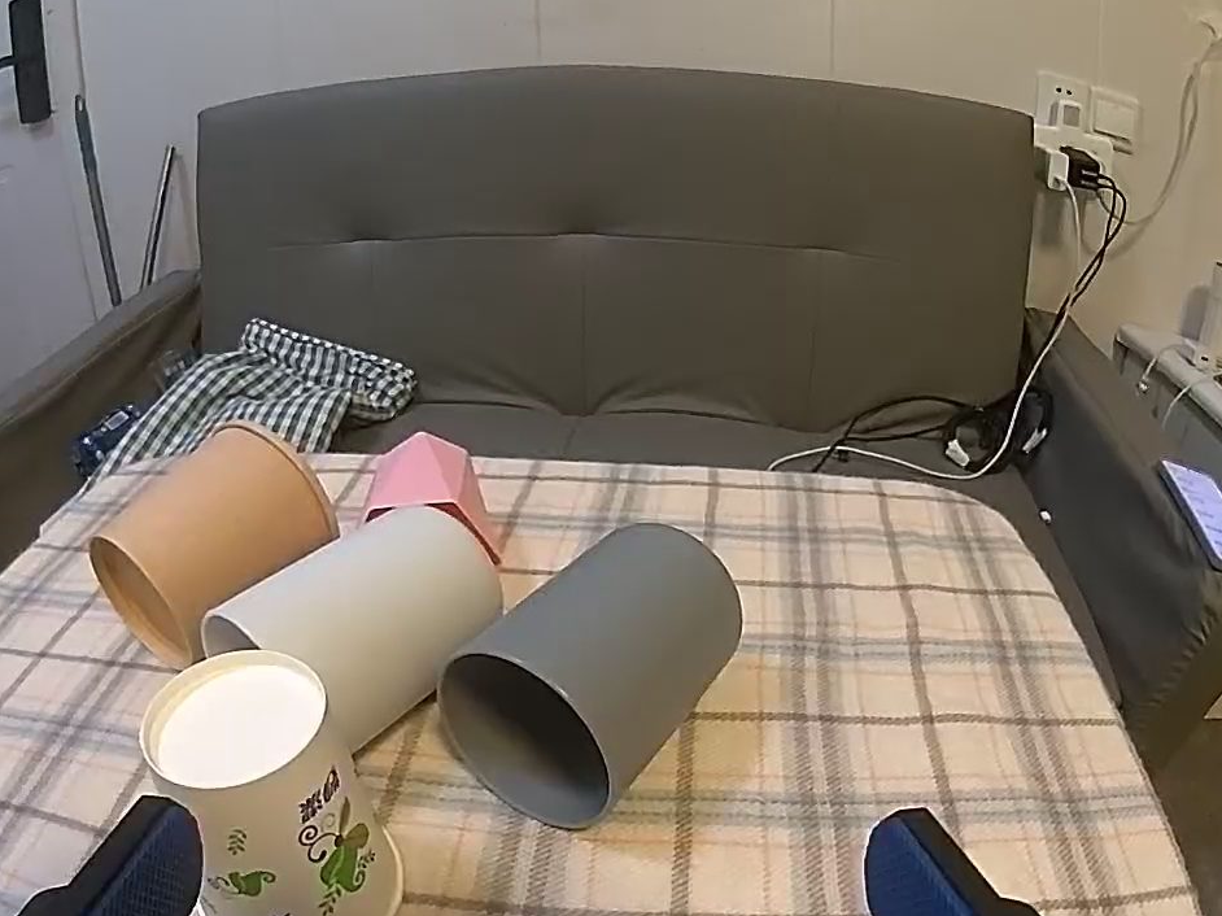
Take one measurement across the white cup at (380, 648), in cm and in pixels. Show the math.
True size ~ 6.7 cm
Endpoints: (310, 554), (421, 702)
Size in the image = sqrt((421 - 310)**2 + (702 - 554)**2) = 185 px
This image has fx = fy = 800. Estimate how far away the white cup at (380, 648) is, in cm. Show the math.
Depth = focal length * true size / size in the image = 800 * 6.7 / 185 = 29.0 cm
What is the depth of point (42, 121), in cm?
104.8
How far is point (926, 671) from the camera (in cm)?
31.8
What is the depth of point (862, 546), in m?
0.399
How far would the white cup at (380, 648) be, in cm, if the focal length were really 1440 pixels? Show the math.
Depth = focal length * true size / size in the image = 1440 * 6.7 / 185 = 52.2 cm
